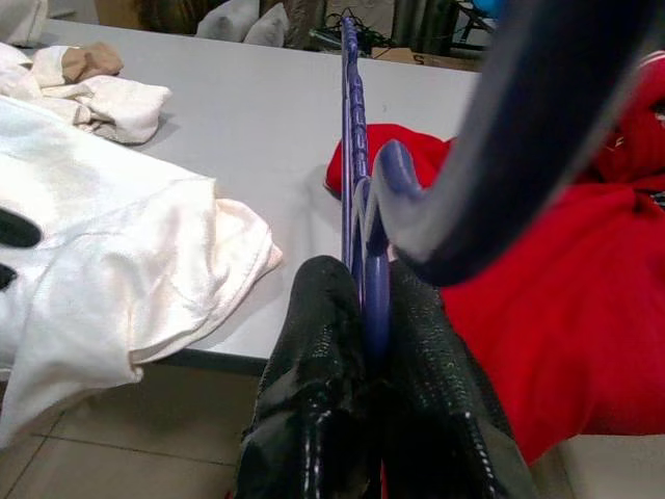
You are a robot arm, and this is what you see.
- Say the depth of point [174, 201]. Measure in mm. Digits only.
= 257
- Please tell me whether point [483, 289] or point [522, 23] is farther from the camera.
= point [483, 289]
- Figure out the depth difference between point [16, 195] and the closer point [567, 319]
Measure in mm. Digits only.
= 50
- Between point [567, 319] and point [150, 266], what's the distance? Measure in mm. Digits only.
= 219
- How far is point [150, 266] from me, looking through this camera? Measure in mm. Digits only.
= 217
